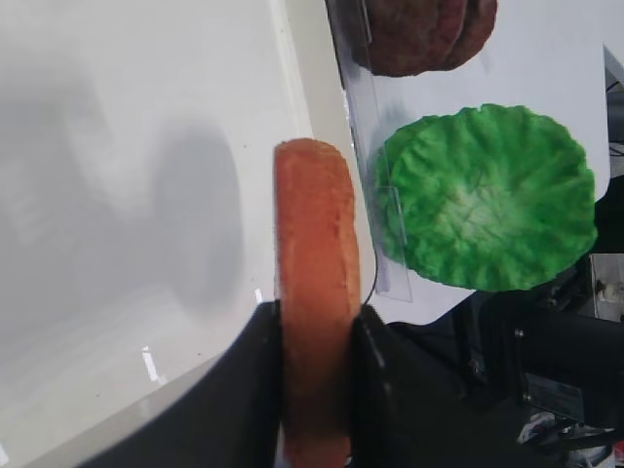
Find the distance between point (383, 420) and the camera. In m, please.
That's 0.071 metres.
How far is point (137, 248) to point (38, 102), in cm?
Close to 7.3 centimetres.
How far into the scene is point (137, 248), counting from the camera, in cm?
Approximately 22.3 centimetres.
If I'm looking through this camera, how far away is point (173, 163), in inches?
Looks like 9.1 inches.
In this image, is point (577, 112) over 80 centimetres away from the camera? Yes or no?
no
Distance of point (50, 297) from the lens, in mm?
The camera is 201 millimetres from point (50, 297).
